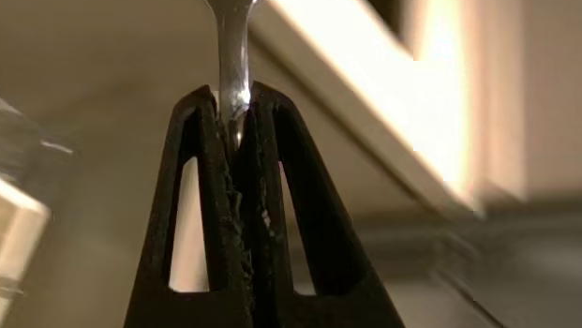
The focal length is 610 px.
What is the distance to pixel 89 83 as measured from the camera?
65.6 centimetres

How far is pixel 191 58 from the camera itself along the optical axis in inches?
23.90

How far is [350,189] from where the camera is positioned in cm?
81.6

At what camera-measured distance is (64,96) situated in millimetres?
671

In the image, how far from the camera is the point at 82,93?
2.185ft

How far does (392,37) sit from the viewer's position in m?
0.74
